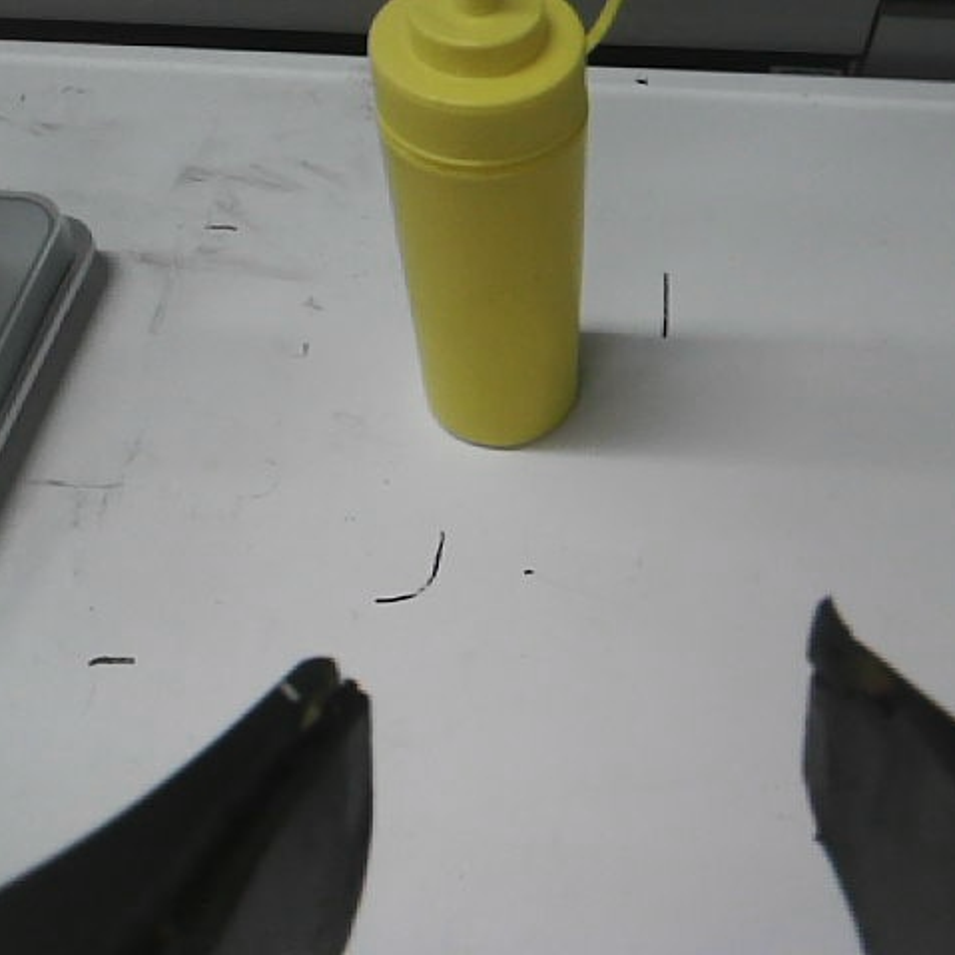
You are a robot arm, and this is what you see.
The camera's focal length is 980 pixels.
Would a move to the left bring the gripper in line with the scale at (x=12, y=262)? Format: JSON
Answer:
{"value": true}
How far vertically does the scale sit from the gripper's forward line, in the gripper's own frame, in mm? Format: JSON Count down as positive.
Answer:
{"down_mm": -4}
How far forward must the end effector still travel before its fingertips come level with the scale, in mm? Format: JSON
Answer:
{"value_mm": 294}
